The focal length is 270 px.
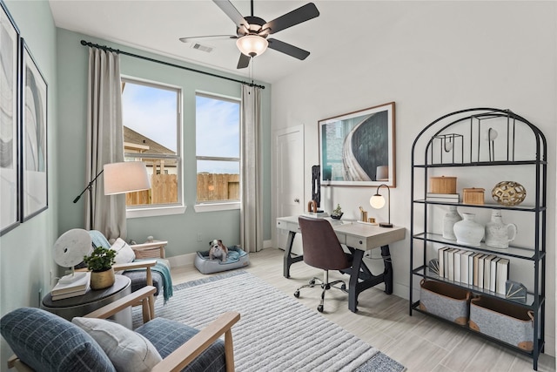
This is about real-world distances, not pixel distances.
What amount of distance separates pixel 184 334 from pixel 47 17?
299 cm

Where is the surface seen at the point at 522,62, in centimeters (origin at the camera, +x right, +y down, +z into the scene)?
(184, -93, 206)

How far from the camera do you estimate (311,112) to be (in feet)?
13.0

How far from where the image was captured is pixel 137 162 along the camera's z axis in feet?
8.45

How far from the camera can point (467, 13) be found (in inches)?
92.1

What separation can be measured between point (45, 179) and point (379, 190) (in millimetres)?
3157

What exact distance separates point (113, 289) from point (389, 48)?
3.31 meters

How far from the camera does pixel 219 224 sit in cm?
421

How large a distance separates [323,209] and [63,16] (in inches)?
143

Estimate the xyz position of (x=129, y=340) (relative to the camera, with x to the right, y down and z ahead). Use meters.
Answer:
(-0.60, 0.62, 1.09)

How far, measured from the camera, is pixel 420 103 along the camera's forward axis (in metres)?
2.68

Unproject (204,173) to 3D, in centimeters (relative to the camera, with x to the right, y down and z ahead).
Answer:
(-113, -19, 415)

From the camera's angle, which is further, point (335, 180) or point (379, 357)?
point (335, 180)

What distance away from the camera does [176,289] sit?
9.88 feet

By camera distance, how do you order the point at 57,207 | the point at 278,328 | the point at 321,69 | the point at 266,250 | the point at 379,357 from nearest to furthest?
the point at 379,357, the point at 278,328, the point at 57,207, the point at 321,69, the point at 266,250

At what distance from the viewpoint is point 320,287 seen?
10.0 ft

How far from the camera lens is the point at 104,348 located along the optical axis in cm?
105

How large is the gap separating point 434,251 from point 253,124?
10.1ft

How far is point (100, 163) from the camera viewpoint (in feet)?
10.4

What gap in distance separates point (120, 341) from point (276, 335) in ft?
4.44

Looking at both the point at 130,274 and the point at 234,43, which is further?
the point at 234,43

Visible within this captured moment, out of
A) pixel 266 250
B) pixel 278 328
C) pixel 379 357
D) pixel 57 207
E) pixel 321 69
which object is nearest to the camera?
pixel 379 357
